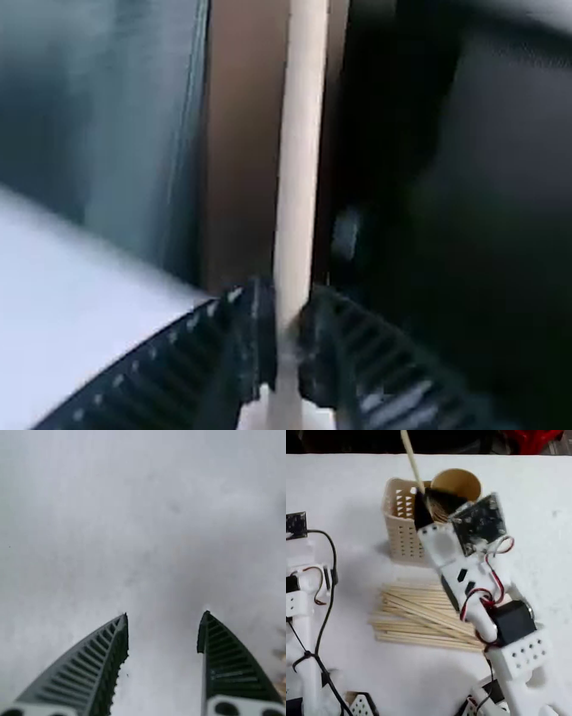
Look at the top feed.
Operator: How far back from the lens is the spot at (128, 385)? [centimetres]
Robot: Measured from the camera, the spot at (128, 385) is 10.4 cm away.
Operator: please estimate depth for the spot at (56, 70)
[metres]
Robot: The spot at (56, 70) has a depth from the camera of 1.076 m.
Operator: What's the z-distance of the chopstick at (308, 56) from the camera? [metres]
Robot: Relative to the camera, the chopstick at (308, 56) sits at a depth of 0.126 m.
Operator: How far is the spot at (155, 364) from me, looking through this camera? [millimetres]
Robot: The distance from the camera to the spot at (155, 364) is 109 mm.
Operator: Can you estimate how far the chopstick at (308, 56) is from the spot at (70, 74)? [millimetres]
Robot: The estimated distance from the chopstick at (308, 56) to the spot at (70, 74) is 1030 mm.
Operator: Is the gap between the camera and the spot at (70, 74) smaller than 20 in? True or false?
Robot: False
